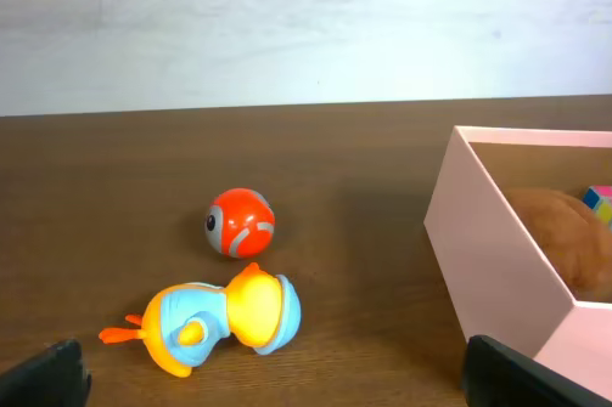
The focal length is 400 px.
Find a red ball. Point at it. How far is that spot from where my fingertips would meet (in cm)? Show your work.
Where the fingertips would meet: pixel (275, 359), depth ≈ 9.5 cm
Red ball: pixel (241, 216), depth ≈ 31.1 cm
Forward = object depth - fingertip depth = 31.1 - 9.5 = 21.6 cm
Right of the fingertips ≈ -2.9 cm
Down from the fingertips ≈ -3.6 cm
Straight-line distance = sqrt(forward^2 + right^2 + down^2) = sqrt(21.6^2 + (-2.9)^2 + (-3.6)^2) = 22.1 cm
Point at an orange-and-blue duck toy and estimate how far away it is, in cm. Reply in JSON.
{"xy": [197, 311], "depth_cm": 23.7}
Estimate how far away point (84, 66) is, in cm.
55.8
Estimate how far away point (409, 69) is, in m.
0.609
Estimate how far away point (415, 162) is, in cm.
47.6
